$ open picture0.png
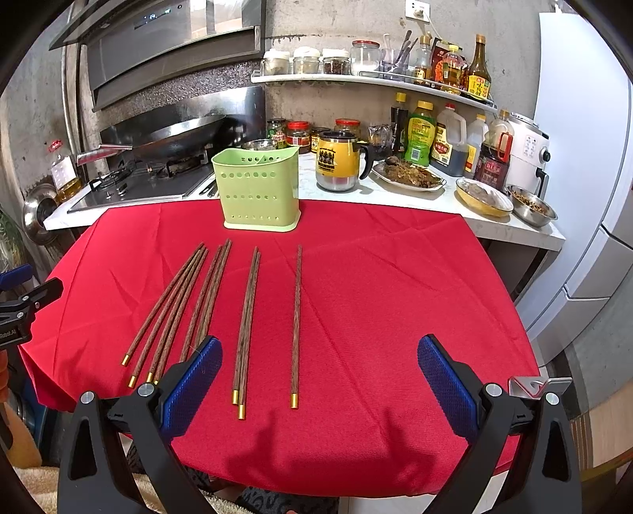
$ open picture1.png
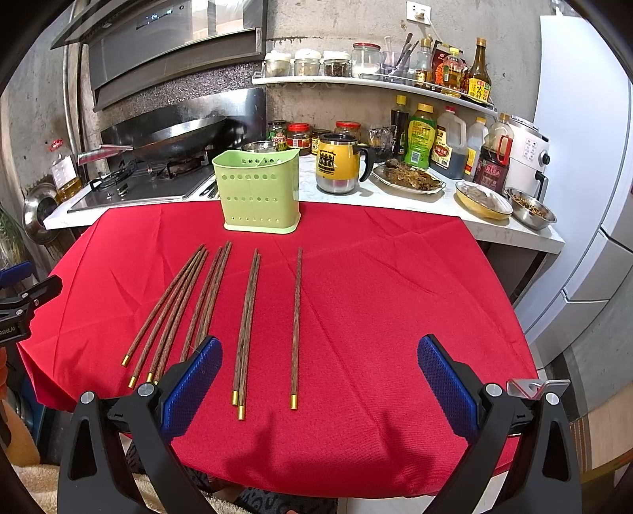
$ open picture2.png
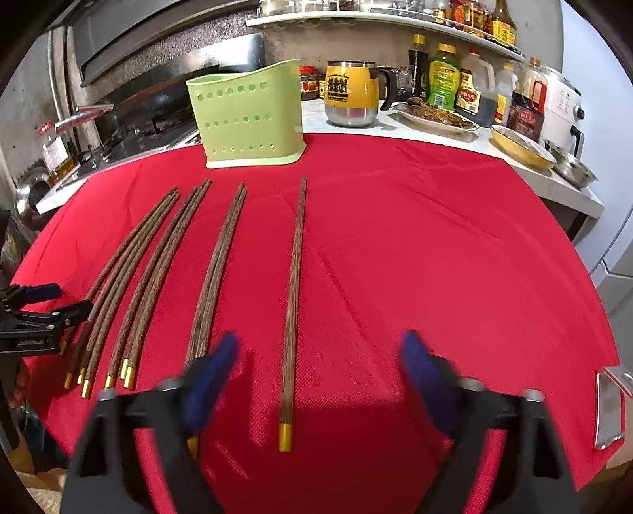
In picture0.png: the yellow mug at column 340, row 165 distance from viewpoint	49.9 centimeters
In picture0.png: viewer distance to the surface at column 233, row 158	40.1 centimeters
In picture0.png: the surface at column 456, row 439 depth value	17.6 centimeters
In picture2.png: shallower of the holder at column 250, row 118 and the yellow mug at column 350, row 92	the holder
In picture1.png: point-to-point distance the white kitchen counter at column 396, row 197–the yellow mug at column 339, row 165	16.7 centimeters
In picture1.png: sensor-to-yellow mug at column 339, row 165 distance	49.9 centimeters
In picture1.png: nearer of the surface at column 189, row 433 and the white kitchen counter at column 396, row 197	the surface at column 189, row 433
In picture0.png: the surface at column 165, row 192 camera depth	55.7 centimeters
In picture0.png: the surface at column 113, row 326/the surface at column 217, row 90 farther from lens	the surface at column 217, row 90
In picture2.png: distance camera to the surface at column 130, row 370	11.7 centimeters
